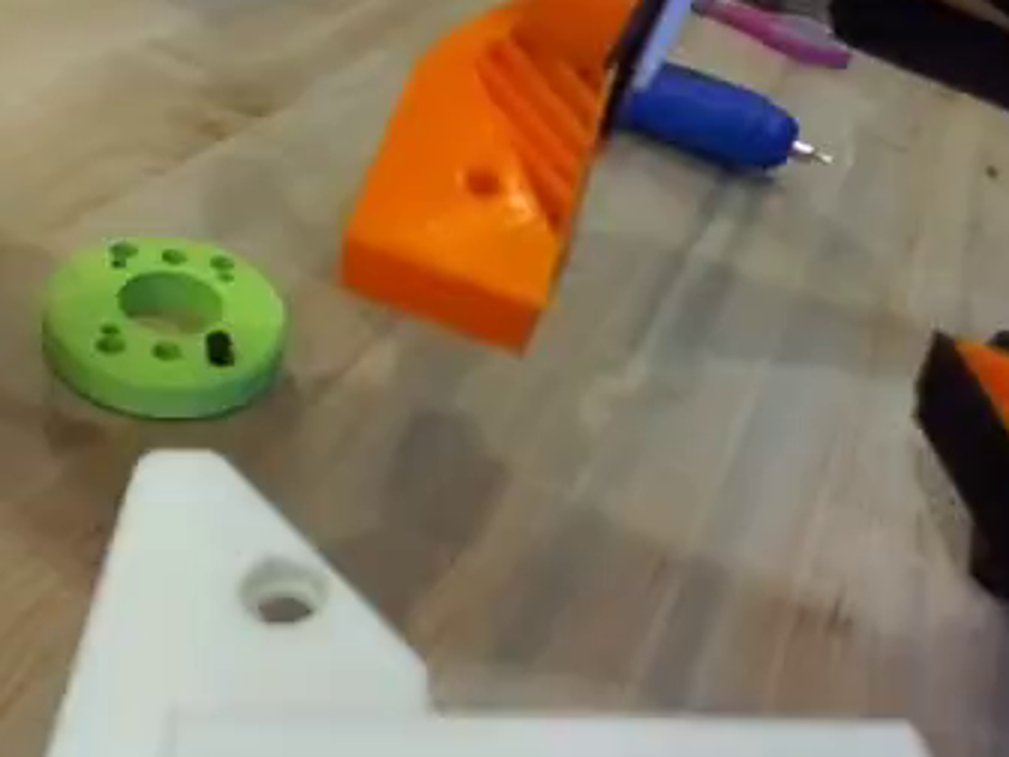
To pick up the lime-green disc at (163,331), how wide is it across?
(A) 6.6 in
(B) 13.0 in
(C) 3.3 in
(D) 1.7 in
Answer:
(C)
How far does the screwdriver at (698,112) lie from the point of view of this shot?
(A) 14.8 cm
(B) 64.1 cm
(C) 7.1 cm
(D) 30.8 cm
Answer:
(B)
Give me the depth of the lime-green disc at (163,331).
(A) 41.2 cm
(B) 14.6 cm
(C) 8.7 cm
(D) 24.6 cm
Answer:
(A)
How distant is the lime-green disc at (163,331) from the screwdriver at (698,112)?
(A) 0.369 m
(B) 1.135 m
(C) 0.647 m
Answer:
(A)
